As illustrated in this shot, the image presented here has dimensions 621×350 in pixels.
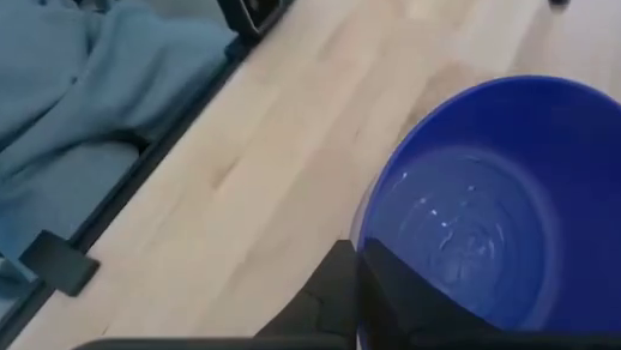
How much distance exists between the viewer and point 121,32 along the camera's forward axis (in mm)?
659

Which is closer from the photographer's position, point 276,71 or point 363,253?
point 363,253

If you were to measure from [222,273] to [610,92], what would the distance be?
0.877 feet

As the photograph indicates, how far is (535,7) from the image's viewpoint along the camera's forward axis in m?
0.292

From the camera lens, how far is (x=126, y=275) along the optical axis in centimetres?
25.2

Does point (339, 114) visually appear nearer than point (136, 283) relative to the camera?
No

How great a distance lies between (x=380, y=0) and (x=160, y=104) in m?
0.423

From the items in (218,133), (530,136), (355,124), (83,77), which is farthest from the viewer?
(83,77)

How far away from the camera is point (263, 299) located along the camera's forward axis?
0.733 ft

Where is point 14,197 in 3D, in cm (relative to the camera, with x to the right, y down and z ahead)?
(-41.5, 3.1, 55.2)

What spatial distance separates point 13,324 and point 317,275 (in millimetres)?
268

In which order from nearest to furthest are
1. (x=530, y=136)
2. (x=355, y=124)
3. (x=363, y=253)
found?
(x=363, y=253), (x=530, y=136), (x=355, y=124)

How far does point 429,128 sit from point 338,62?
0.619 feet

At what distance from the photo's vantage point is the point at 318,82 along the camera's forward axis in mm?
300

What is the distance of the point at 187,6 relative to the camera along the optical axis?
175.9cm

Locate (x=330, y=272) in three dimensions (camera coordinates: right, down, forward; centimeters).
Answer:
(0.4, 2.1, 8.2)

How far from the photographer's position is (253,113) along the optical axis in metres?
0.297

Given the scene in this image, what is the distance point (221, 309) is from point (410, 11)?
0.266 m

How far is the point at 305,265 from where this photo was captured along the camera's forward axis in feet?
0.749

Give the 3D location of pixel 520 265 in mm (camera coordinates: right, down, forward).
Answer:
(83, 36, 150)

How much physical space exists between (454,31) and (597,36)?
0.310 feet

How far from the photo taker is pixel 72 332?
24.0cm
